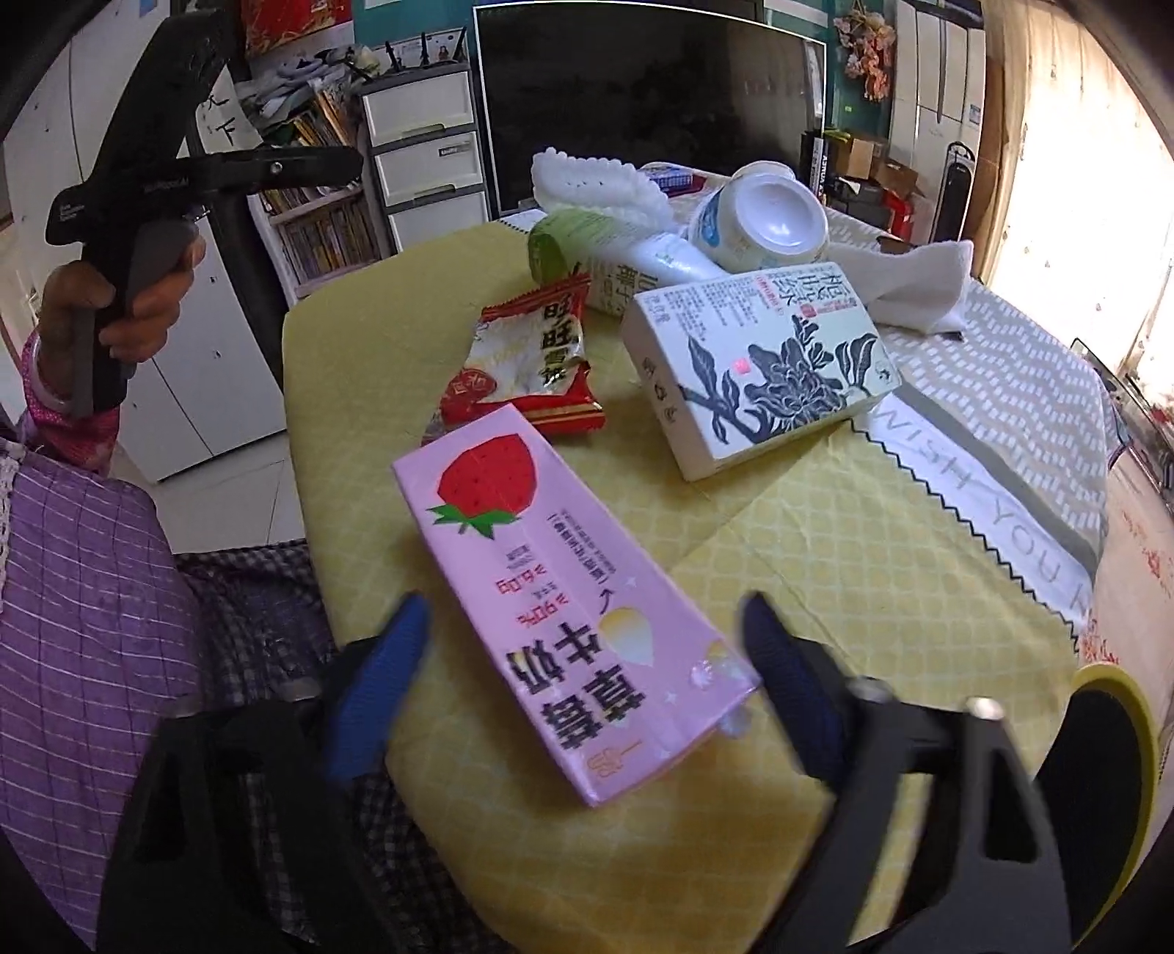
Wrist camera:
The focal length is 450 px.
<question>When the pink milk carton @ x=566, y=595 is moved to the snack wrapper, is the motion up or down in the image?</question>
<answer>up</answer>
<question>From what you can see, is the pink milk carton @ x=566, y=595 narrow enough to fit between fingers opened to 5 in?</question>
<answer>Yes</answer>
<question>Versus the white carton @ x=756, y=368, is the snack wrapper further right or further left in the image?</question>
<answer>left</answer>
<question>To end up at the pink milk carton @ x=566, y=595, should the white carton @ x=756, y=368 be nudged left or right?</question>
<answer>left</answer>
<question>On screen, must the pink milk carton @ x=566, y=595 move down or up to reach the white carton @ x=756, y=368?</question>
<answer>up</answer>
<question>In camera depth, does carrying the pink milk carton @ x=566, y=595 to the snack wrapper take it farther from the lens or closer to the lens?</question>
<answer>farther</answer>
